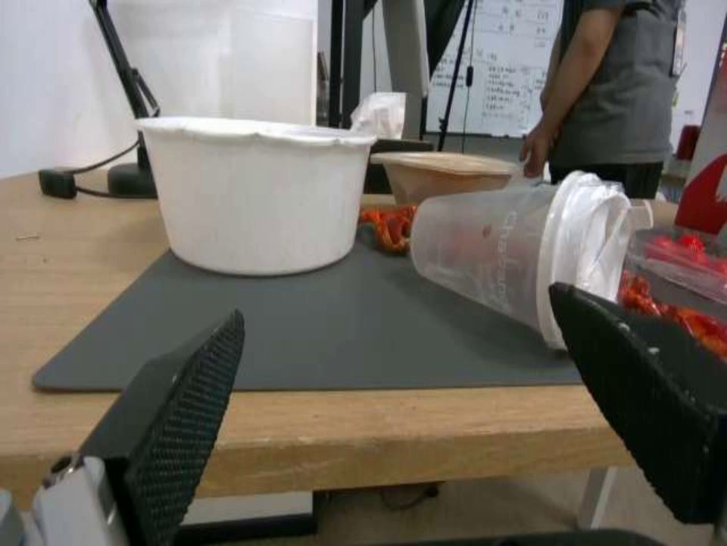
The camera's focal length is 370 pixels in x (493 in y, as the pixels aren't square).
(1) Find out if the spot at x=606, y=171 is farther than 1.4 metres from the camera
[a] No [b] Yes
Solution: a
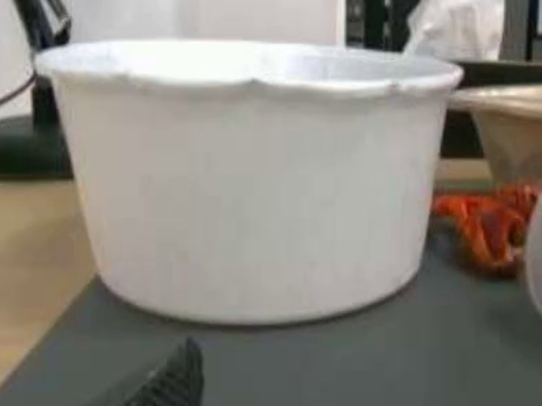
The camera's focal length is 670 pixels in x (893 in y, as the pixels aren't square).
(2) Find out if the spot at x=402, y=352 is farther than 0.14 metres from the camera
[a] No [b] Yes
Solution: b
